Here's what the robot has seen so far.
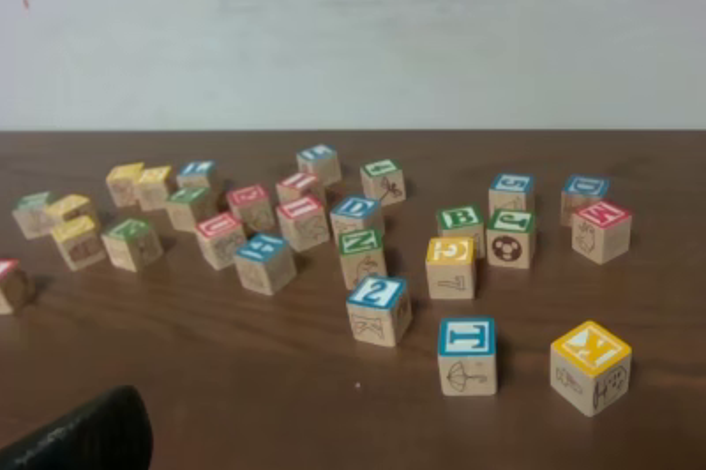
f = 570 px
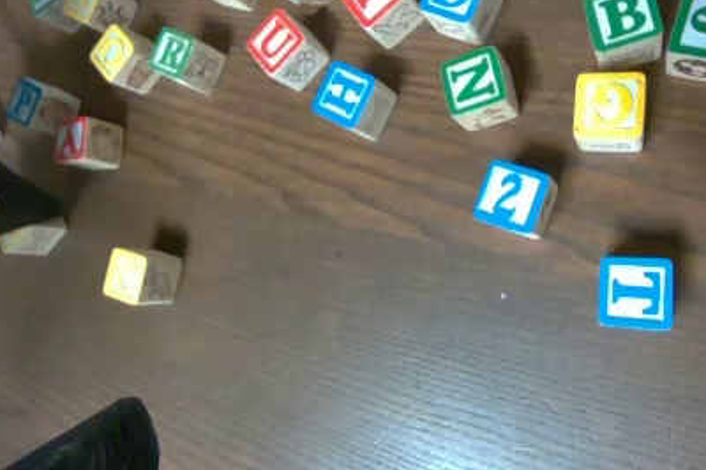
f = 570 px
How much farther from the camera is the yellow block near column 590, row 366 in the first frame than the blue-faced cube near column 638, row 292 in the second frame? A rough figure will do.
0.04 m
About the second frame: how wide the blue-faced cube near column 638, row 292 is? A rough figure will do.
0.03 m
